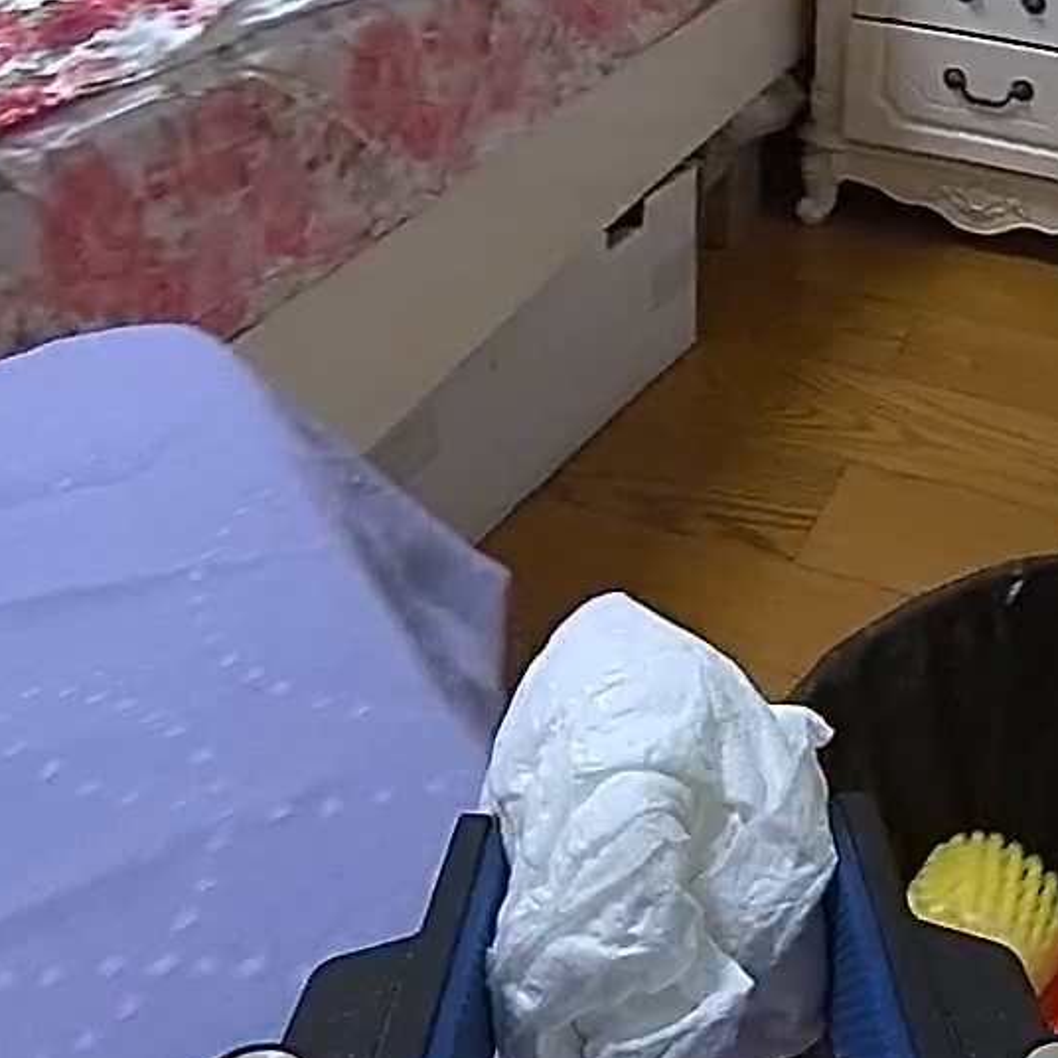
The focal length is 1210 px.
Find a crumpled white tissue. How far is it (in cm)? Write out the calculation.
Location: (654, 861)
Edges: (508, 868), (835, 857)
Span in the image = √((835 - 508)² + (868 - 857)²) = 327 px
Actual span ≈ 2.9 cm
Distance = focal length · actual span / span in the image = 1210 · 2.9 / 327 = 10.7 cm
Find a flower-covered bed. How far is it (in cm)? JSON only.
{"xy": [93, 10], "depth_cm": 61.3}
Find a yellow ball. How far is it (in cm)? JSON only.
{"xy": [989, 893], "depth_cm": 30.0}
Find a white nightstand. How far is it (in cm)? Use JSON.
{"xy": [1017, 32], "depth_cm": 145.3}
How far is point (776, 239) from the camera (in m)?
1.700
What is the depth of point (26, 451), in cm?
27.2
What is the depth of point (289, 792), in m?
0.191
